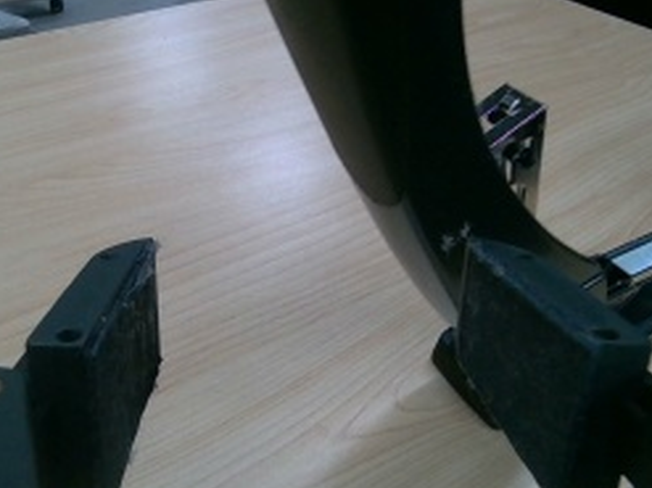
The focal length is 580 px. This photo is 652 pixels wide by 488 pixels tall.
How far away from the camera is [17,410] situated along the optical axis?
0.059 meters

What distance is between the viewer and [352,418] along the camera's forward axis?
0.794 ft

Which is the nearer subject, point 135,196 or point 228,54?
point 135,196

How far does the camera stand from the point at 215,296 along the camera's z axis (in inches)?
11.19

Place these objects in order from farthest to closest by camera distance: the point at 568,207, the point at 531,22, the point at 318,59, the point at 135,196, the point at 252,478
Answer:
the point at 531,22 > the point at 568,207 > the point at 135,196 > the point at 252,478 > the point at 318,59

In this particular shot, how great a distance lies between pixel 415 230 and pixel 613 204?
301 millimetres

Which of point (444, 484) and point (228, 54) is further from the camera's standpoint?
point (228, 54)

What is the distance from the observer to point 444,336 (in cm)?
25.9

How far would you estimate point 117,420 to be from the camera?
0.076 m

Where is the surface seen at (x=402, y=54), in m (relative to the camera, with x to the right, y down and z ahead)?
(0.012, -0.031, 0.096)

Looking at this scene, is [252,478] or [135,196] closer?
[252,478]

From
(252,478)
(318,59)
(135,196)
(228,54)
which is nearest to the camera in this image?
(318,59)

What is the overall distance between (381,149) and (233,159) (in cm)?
27.7

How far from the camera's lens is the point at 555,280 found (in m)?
0.089

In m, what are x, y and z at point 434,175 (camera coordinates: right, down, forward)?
(0.021, -0.013, 0.116)

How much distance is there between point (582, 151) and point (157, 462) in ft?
1.133

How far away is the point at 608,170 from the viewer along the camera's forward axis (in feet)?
1.321

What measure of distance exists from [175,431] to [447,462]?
10.9 cm

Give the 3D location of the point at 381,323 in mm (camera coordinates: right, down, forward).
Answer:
(26, 38, 284)

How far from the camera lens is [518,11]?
2.027 ft

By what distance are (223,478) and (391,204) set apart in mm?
145

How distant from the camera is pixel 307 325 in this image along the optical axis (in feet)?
0.908
